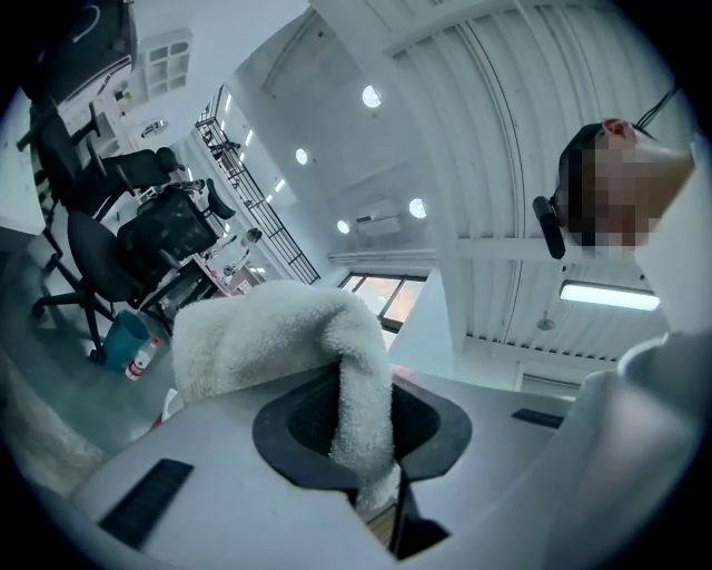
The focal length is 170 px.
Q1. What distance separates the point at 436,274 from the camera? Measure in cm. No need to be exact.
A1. Roughly 455cm.

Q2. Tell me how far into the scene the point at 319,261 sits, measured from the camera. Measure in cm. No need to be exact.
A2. Looks like 795cm.

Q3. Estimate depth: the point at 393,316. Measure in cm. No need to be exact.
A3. I'd estimate 462cm.

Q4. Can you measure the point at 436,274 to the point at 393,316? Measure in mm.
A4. Looks like 1741mm.

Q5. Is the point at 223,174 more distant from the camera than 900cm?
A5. no

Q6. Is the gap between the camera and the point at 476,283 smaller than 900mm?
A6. no

